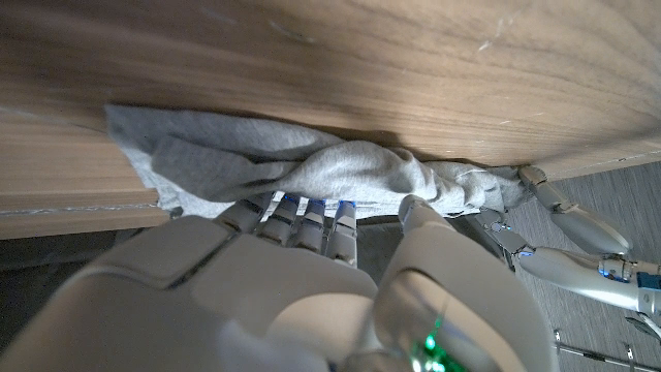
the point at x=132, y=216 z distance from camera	31.6 cm
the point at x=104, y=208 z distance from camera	24.8 cm
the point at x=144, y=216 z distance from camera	32.4 cm
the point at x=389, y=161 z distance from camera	13.2 cm
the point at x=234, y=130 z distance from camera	9.3 cm
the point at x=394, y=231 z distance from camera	73.2 cm
